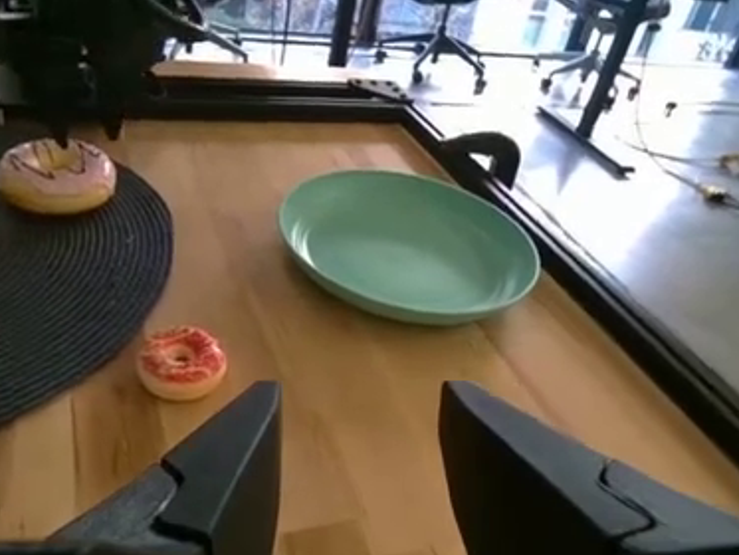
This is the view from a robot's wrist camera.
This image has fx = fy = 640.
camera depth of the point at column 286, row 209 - 49 cm
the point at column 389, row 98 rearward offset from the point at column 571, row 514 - 69 cm
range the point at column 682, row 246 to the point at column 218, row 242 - 247 cm
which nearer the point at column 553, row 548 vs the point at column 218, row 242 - the point at column 553, row 548
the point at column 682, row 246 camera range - 257 cm
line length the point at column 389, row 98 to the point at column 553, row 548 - 72 cm
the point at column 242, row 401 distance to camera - 9 cm
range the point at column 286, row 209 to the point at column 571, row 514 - 44 cm
